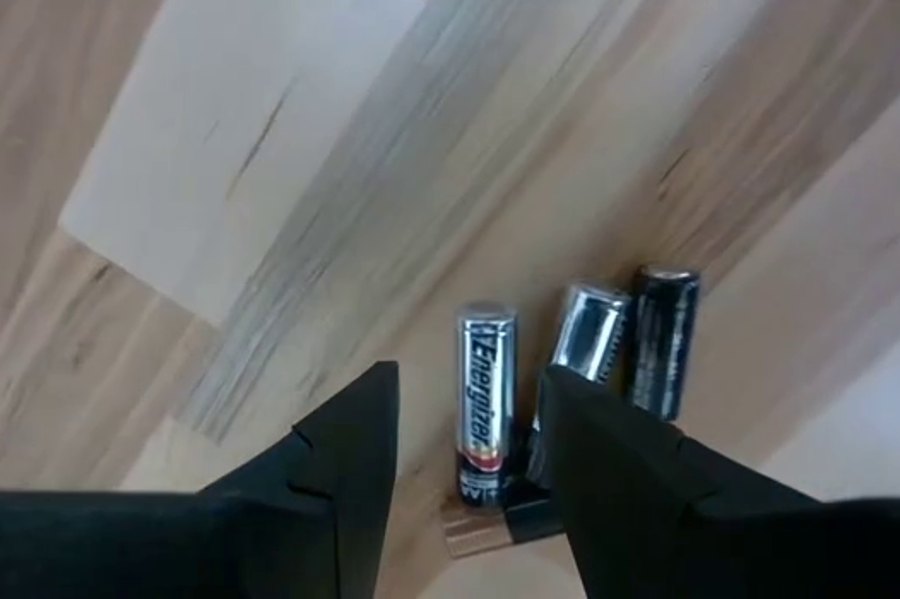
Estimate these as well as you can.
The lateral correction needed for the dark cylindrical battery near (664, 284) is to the right.
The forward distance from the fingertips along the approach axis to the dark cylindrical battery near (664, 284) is 1.7 centimeters.
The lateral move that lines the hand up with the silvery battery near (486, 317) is 0.5 centimeters right.
